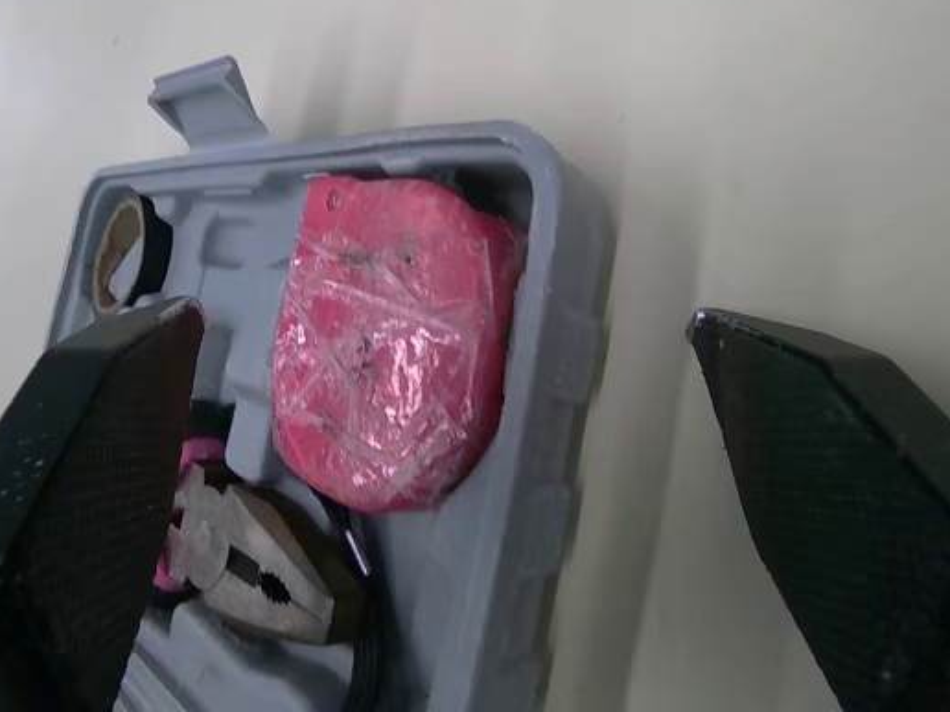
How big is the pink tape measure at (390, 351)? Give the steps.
Physical size ≈ 5.7 cm
Opposite edges: (367, 512), (415, 179)
Size in the image = √((415 - 367)² + (512 - 179)²) = 336 px
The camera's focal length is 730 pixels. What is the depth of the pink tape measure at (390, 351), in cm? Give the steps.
Depth = focal length · physical size / size in the image = 730 · 5.7 / 336 = 12.4 cm
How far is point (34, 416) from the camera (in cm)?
6.5
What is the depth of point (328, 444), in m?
0.13
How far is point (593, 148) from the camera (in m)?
0.12
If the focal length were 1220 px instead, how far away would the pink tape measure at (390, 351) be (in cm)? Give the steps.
Depth = focal length · physical size / size in the image = 1220 · 5.7 / 336 = 20.7 cm
